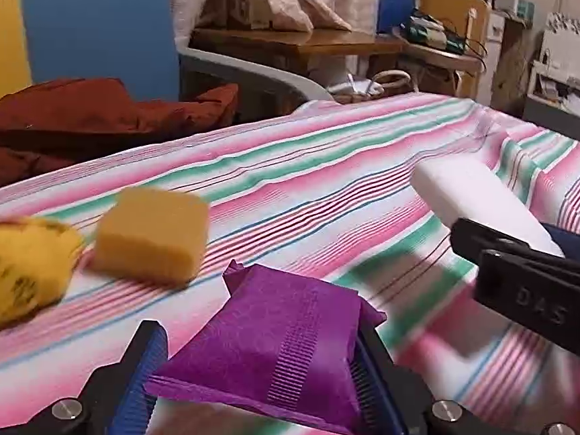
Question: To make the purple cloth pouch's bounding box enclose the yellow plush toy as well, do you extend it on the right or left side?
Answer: left

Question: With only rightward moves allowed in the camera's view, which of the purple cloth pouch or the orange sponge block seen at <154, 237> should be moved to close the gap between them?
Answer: the orange sponge block

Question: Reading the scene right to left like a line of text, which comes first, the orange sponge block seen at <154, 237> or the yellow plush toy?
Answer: the orange sponge block

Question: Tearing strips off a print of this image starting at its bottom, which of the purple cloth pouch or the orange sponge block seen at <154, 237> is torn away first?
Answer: the purple cloth pouch

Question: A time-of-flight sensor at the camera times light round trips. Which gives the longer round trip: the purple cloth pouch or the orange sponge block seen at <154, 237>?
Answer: the orange sponge block

